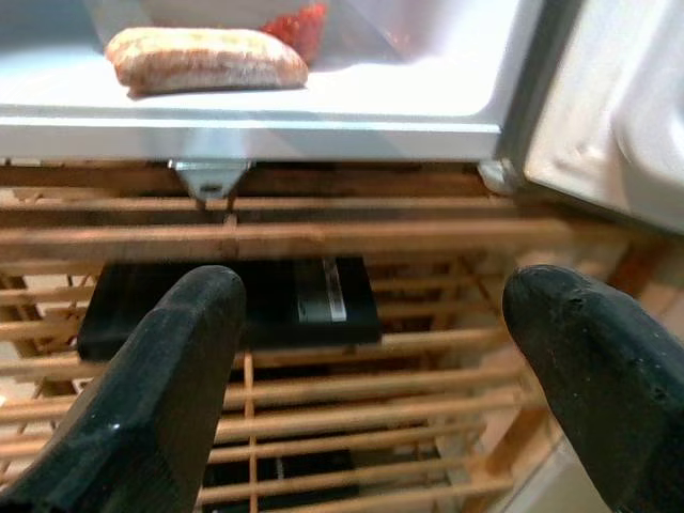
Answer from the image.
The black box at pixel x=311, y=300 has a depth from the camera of 0.394 m.
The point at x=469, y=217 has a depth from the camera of 0.280 m.
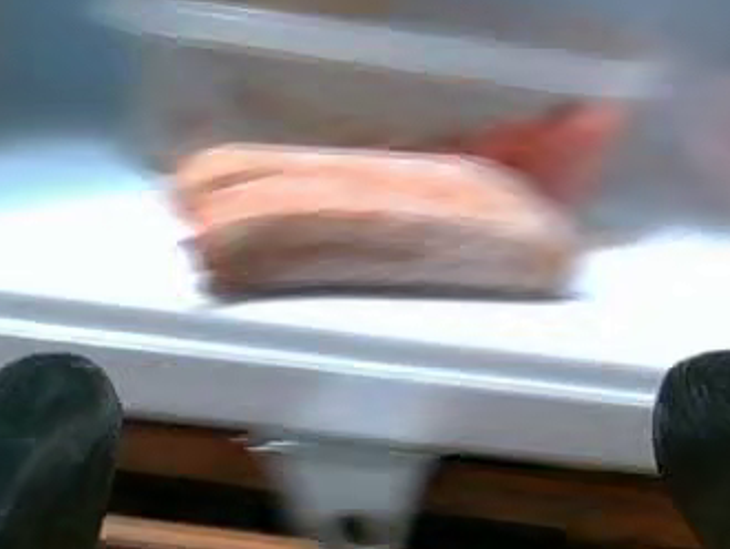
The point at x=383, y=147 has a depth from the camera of 0.304 m.
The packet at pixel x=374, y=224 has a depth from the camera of 0.256 m.
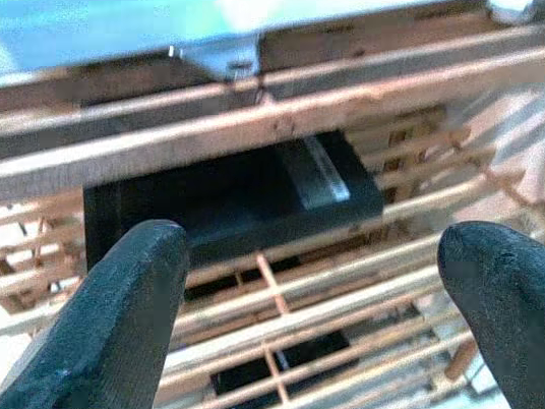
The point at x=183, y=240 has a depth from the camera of 0.096 m.
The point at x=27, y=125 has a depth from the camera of 0.174 m.
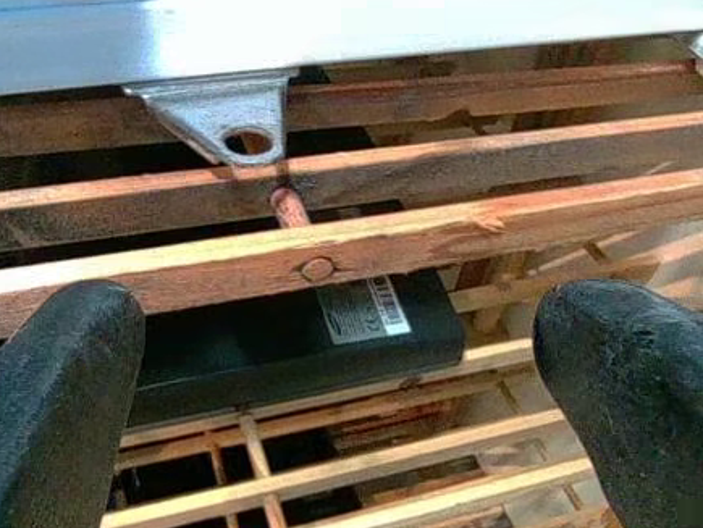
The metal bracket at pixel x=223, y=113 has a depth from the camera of 0.175 m.
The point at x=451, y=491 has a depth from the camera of 0.312 m.
